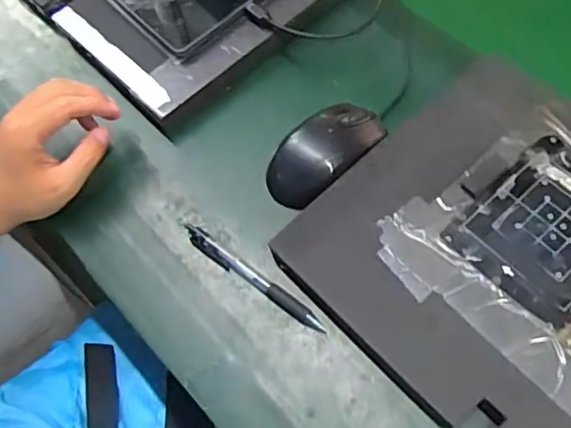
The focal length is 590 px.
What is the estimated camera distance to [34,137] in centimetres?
44.7

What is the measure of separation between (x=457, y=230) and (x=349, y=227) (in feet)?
0.262

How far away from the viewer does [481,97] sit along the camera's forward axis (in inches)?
19.39

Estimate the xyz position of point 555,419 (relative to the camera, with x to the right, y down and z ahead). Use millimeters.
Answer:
(173, 131, 379)

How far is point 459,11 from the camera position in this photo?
0.649m

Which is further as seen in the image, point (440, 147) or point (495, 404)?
point (440, 147)

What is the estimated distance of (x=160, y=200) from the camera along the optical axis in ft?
1.655

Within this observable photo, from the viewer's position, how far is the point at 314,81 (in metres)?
0.554

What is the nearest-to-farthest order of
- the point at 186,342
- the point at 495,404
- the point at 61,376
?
the point at 495,404 → the point at 186,342 → the point at 61,376

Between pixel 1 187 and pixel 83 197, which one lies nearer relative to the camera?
pixel 1 187

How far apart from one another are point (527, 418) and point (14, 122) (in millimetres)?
421

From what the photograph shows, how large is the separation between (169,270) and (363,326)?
16.0cm

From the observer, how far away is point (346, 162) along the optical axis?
47.6 cm

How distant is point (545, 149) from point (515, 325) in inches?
5.74

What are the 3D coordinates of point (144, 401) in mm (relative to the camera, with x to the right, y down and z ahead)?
(-148, 197, 615)

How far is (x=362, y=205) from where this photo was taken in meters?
0.455

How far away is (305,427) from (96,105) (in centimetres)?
29.5

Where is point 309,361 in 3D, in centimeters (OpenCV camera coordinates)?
(1.8, 10.8, 43.3)

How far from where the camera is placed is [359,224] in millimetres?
451

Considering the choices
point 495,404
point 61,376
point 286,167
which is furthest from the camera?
point 61,376

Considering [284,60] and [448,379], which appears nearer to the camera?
[448,379]

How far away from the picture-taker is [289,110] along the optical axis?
55.3cm

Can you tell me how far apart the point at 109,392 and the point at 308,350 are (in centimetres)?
27.9
